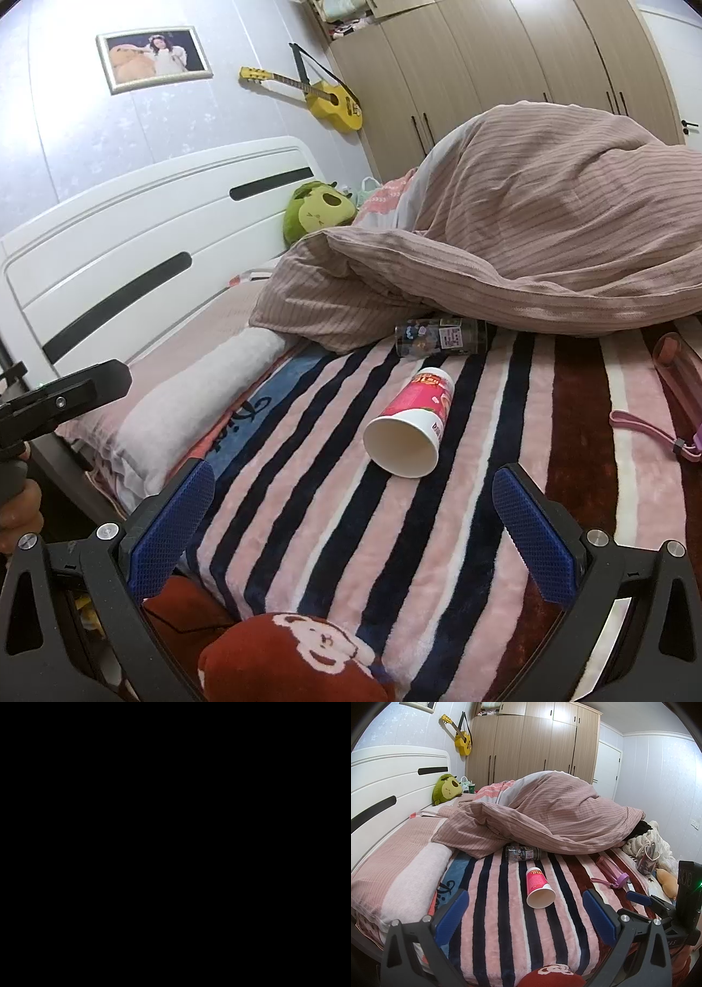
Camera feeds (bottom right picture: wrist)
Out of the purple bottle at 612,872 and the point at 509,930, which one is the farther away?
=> The purple bottle at 612,872
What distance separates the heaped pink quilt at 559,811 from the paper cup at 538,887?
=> ~37.7 cm
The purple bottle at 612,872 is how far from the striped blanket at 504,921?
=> ~49.0 cm
